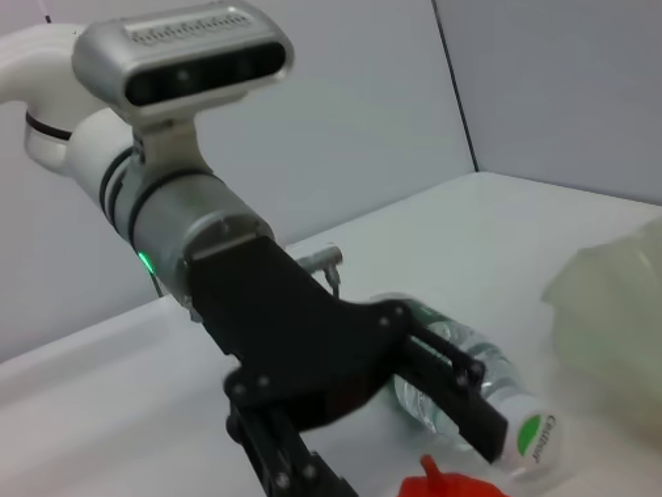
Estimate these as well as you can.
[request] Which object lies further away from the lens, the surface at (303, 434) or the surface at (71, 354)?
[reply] the surface at (71, 354)
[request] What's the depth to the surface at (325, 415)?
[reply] about 29.8 cm
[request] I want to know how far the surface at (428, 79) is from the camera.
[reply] about 90.9 cm
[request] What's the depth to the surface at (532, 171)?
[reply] about 84.3 cm
